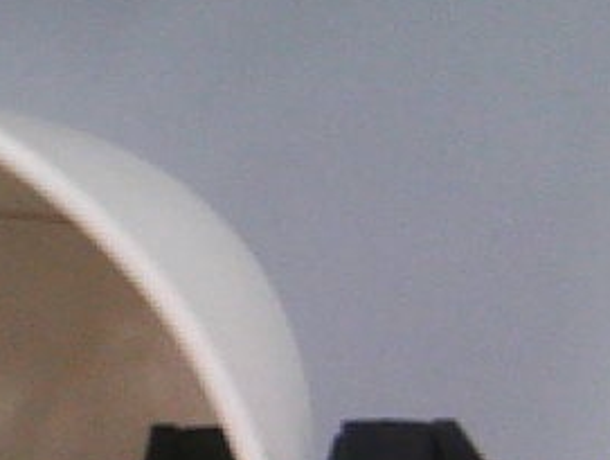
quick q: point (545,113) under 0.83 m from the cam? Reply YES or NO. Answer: NO
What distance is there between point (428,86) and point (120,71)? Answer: The distance from point (428,86) to point (120,71) is 0.4 m.
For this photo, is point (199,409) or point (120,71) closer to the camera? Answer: Measured from the camera, the closer of point (199,409) and point (120,71) is point (199,409).
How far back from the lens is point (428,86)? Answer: In camera coordinates, point (428,86) has a depth of 1.6 m.
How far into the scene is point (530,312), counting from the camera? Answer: From the look of it, point (530,312) is 1.3 m from the camera.
